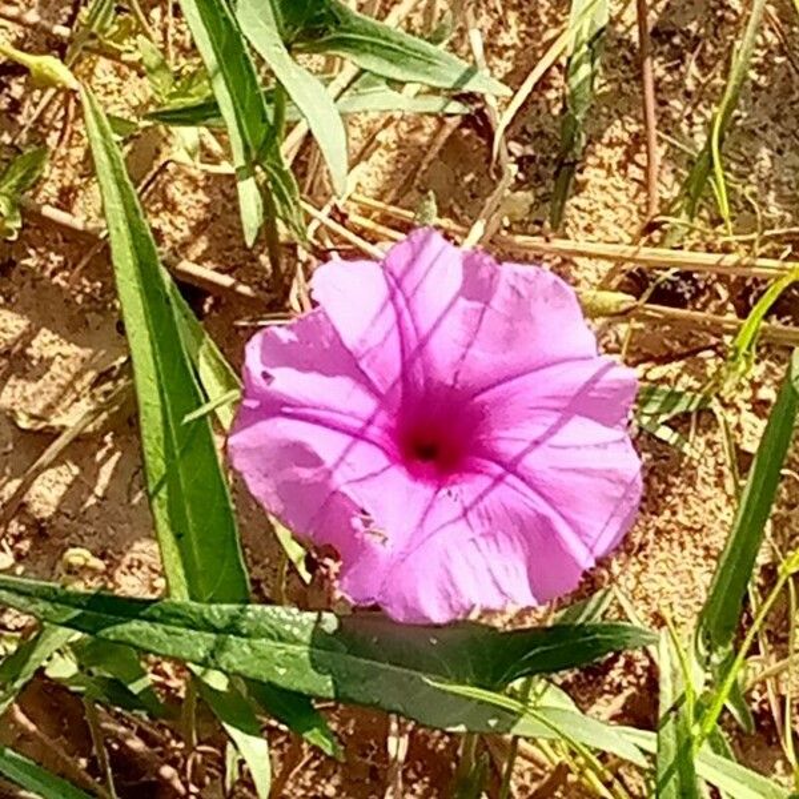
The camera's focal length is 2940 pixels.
The estimated width of the pink flower seen at (441, 430) is 2 inches.
In this image, the depth of the brown stick seen at (175, 266) is roughly 17 inches.
